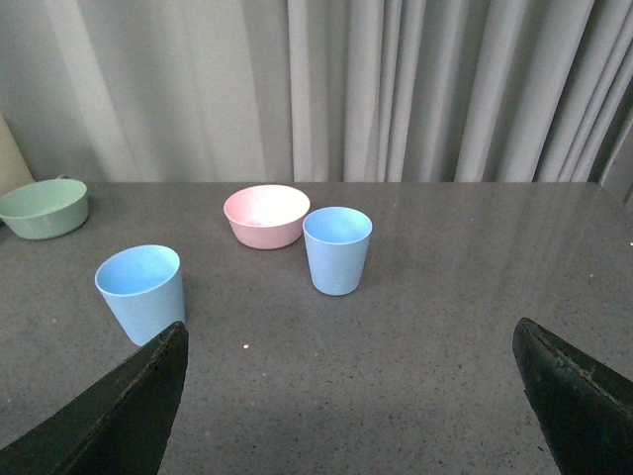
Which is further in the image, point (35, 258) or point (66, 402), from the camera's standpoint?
point (35, 258)

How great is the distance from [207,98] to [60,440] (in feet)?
2.163

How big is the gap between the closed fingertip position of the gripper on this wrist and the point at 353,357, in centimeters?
30.1

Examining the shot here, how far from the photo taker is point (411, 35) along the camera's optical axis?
1.846 feet

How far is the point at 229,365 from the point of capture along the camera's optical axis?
1.240 feet

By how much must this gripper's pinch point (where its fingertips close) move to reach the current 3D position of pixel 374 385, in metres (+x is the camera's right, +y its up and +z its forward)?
(0.045, -0.108, 0.259)

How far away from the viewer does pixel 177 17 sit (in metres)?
0.579

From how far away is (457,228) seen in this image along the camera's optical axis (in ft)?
1.939

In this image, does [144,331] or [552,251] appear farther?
[552,251]

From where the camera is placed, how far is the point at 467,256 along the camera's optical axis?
529 mm

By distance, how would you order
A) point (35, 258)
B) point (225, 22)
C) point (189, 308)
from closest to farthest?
point (189, 308) < point (35, 258) < point (225, 22)

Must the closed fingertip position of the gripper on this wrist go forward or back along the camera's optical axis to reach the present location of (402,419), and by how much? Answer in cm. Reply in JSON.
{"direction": "forward", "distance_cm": 23.1}

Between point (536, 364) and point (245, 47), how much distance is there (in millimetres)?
609

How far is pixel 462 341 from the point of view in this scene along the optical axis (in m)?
0.402

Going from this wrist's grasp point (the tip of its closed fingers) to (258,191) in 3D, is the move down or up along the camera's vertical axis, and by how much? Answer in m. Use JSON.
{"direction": "up", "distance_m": 0.100}

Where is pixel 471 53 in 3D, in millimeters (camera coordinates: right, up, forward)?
(246, 300, 622)

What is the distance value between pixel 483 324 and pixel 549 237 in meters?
0.237

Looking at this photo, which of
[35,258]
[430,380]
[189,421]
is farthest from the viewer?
[35,258]

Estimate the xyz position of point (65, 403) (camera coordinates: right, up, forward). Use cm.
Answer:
(-22.2, -14.3, 34.5)

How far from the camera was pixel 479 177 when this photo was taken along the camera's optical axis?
71.8cm

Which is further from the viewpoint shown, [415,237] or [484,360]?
[415,237]

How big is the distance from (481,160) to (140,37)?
0.595 meters

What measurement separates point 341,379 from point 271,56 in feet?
1.578

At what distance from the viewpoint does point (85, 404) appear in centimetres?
6.9

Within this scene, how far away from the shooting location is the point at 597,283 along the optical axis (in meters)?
0.480

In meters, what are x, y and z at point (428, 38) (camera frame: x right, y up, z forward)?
(0.169, 0.308, 0.589)

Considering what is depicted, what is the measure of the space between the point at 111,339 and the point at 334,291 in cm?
24.4
